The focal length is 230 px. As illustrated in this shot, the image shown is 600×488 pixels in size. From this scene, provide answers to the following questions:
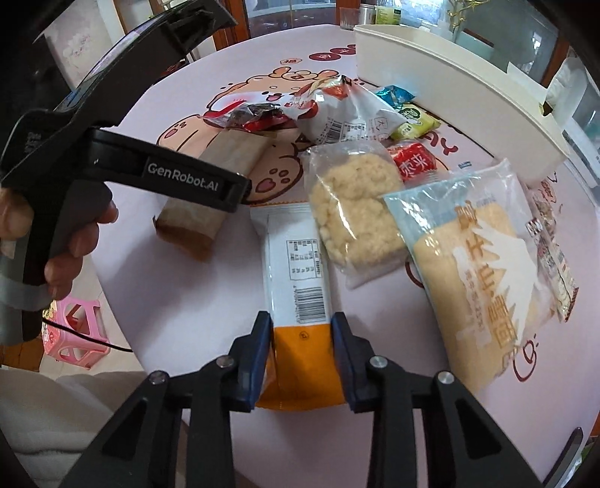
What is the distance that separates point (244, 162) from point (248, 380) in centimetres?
16.0

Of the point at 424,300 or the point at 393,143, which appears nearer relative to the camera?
the point at 424,300

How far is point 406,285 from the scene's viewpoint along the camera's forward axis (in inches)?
5.60

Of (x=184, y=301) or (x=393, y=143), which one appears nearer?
(x=184, y=301)

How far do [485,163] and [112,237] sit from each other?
0.414m

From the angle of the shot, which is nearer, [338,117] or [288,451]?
[288,451]

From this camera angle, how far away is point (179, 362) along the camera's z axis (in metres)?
0.130

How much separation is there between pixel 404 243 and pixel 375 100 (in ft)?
0.368

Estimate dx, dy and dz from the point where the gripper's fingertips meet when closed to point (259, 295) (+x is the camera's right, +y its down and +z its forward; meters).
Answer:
(-0.028, -0.012, 0.016)

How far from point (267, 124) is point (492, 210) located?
201 millimetres

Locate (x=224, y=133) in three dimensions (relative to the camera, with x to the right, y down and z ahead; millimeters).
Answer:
(-74, -120, 188)

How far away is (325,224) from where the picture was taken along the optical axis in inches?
5.38

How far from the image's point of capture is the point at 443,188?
11.5cm

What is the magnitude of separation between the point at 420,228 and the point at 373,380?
0.083 m

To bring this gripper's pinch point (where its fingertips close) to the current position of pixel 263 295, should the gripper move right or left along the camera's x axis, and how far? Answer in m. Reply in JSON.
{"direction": "left", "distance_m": 0.026}

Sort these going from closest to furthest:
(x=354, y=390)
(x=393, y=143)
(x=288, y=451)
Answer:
(x=354, y=390) < (x=288, y=451) < (x=393, y=143)

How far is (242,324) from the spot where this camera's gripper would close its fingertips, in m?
0.040

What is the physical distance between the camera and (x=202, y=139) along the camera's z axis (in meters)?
0.209

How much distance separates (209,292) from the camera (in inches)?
5.80

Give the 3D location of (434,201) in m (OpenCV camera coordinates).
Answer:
(0.077, -0.033, 0.114)

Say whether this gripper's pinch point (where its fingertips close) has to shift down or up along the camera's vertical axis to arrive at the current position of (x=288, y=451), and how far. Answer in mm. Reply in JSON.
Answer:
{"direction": "down", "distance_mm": 85}

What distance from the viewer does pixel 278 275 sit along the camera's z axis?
0.421ft

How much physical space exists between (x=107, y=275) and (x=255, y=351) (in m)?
0.178

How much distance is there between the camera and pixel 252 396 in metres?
0.066

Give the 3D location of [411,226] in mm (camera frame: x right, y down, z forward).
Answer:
(61, -17, 115)

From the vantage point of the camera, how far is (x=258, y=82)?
0.258m

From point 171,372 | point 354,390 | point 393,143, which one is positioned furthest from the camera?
point 393,143
